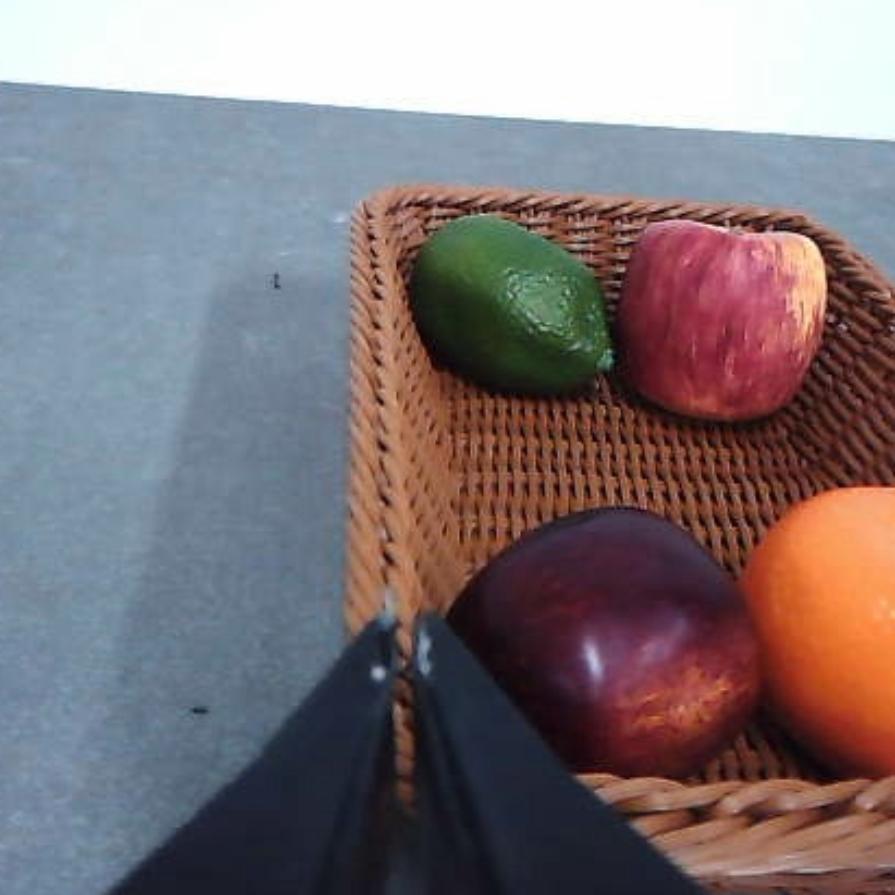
Input: From the apple located at column 721, row 305, how far is the green fruit located at column 504, row 301? Report lengths in cm.
Output: 7.3 cm
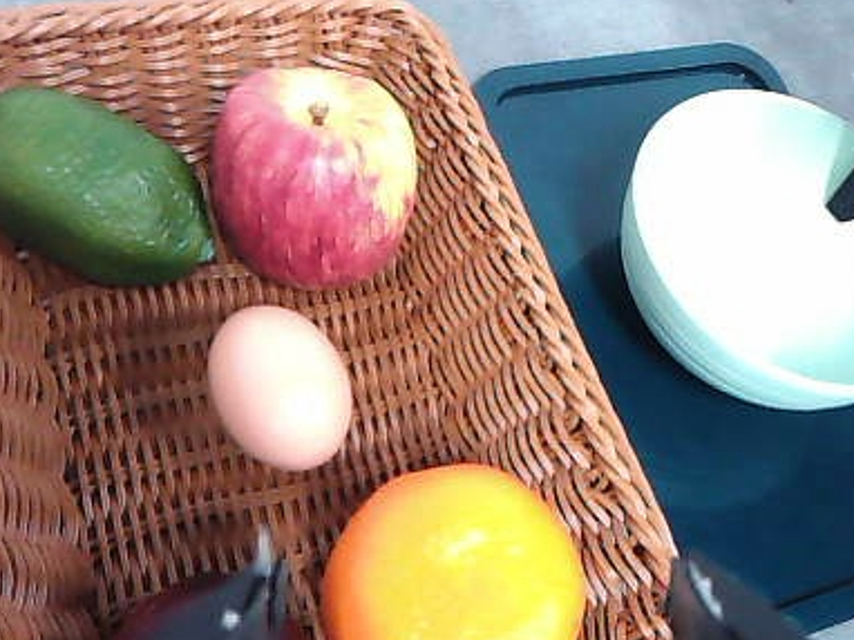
Input: From the orange located at column 450, row 603, how far is the green fruit located at column 68, row 175? Report lengths in cm.
Output: 18.0 cm
